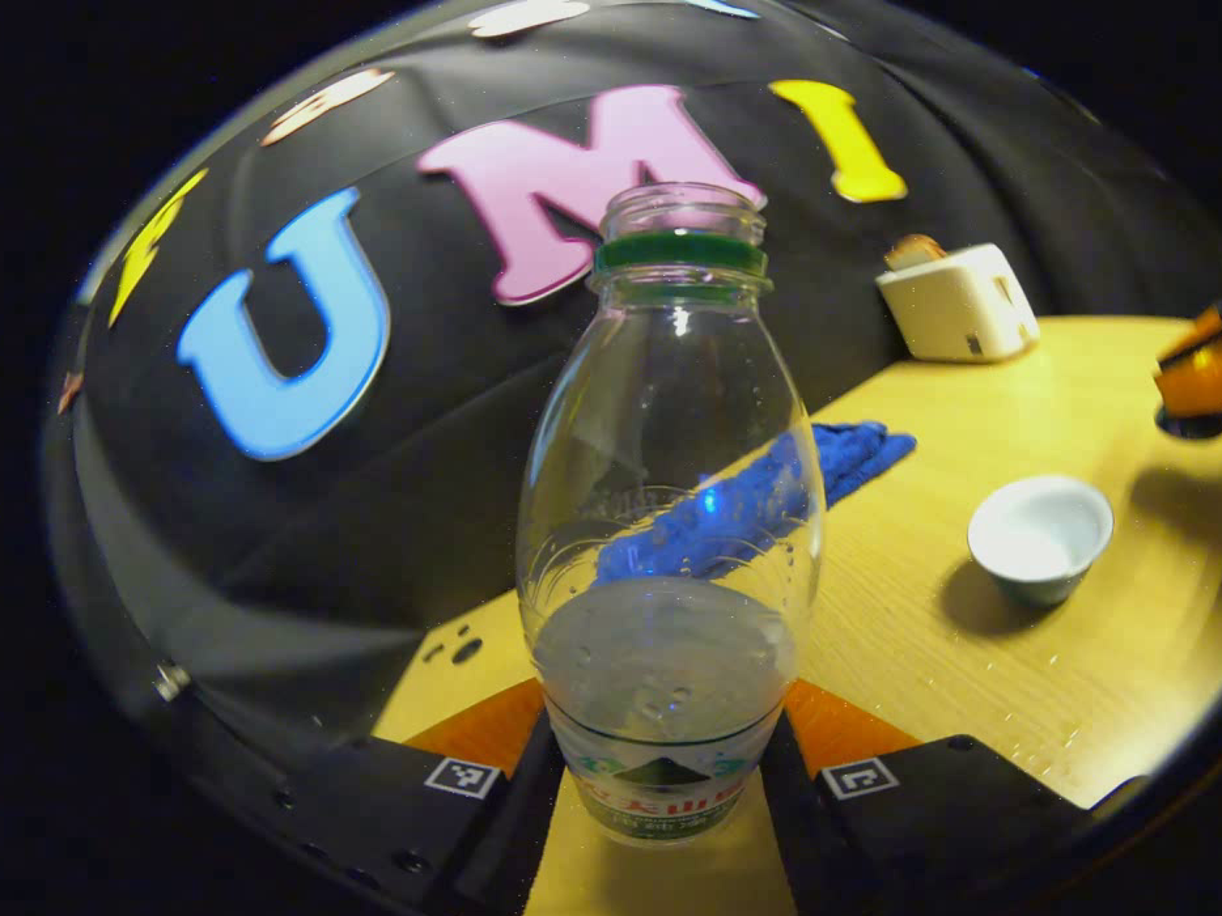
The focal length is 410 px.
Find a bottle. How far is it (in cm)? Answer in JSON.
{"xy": [673, 501], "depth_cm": 7.2}
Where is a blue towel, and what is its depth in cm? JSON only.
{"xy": [720, 525], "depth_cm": 7.2}
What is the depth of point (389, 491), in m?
0.410
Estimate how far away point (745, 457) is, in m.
0.073
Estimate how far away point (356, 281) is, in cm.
32.1
